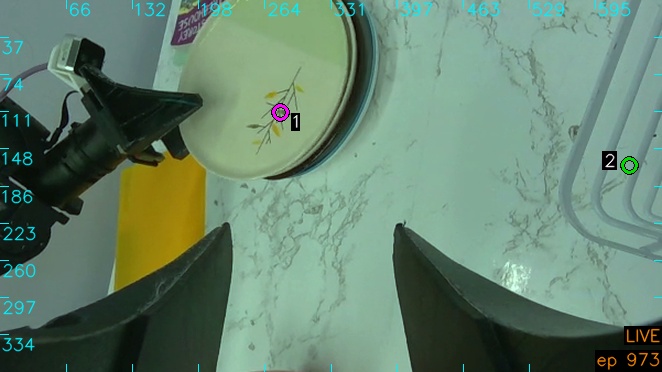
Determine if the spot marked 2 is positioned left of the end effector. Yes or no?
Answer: No.
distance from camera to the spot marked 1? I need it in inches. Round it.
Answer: It's roughly 17 in from the lens.
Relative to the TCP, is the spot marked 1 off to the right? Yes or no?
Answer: No.
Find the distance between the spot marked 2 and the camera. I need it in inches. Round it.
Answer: That's 10 in.
